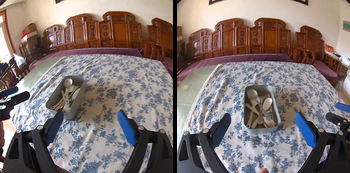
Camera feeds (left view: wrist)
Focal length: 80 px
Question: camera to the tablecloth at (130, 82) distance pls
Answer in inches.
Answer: Roughly 14.8 inches from the viewpoint.

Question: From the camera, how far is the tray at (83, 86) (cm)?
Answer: Its depth is about 35.4 centimeters.

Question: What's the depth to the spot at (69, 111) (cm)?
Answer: Estimated at 26.3 centimeters.

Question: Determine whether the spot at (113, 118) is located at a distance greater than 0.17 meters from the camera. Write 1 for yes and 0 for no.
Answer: 1

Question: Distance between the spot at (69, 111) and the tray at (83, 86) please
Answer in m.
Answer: It comes to 0.131 meters.

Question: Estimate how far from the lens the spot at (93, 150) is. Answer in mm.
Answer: That's 193 millimeters.

